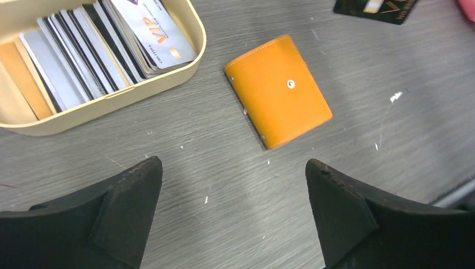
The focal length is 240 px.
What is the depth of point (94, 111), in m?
0.20
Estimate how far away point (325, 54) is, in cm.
32.4
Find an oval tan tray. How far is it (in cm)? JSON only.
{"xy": [20, 11], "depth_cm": 19.6}
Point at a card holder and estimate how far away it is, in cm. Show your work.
Location: (269, 75)
Edges: (254, 48), (301, 134)
Apparent span = √((301 - 254)² + (134 - 48)²) = 98 px
Real span ≈ 10.4 cm
Depth = focal length × real span / apparent span = 240 × 10.4 / 98 = 25.5 cm
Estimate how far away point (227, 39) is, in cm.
28.4
